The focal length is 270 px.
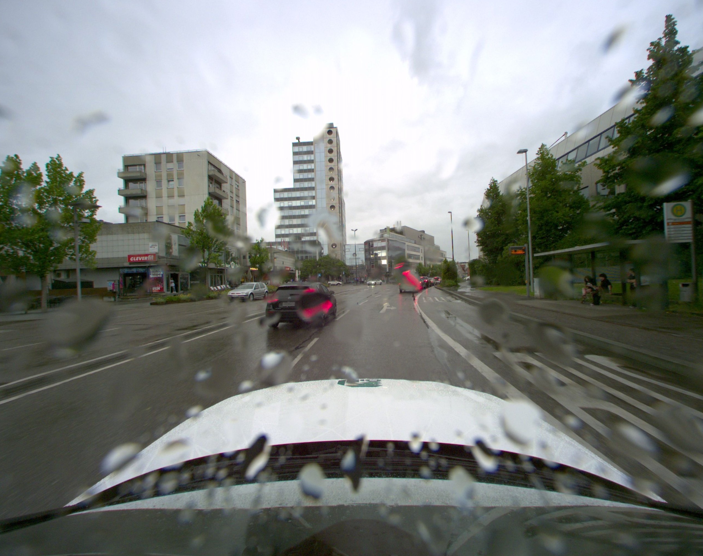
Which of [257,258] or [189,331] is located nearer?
[189,331]

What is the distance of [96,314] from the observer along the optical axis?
13.8 meters

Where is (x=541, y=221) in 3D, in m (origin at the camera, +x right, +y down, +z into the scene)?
(16.09, -4.69, 22.22)

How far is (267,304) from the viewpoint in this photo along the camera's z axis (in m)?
7.60

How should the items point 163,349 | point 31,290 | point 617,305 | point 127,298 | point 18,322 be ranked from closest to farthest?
point 163,349 < point 617,305 < point 18,322 < point 127,298 < point 31,290

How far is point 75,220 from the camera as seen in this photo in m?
18.0

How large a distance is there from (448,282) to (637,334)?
2623 centimetres

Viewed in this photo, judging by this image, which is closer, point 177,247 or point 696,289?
point 696,289

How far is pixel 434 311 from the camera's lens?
36.3 feet

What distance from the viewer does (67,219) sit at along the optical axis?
51.0ft

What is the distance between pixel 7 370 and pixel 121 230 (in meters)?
31.1

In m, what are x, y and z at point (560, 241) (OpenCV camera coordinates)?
(17.43, -3.04, 21.94)

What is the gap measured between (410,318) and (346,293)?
15.9 m

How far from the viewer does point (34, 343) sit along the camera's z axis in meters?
7.10

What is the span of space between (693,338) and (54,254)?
27.2 m

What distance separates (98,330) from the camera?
8.84 metres

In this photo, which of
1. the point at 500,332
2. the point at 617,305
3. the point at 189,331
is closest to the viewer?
the point at 500,332

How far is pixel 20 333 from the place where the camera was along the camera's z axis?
28.8ft

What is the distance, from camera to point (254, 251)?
146 ft

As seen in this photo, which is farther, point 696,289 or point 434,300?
point 434,300

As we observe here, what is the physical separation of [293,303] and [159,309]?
12.3 metres

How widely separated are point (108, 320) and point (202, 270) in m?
21.0

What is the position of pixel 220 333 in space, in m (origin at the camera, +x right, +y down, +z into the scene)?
(-3.69, 1.56, 7.63)
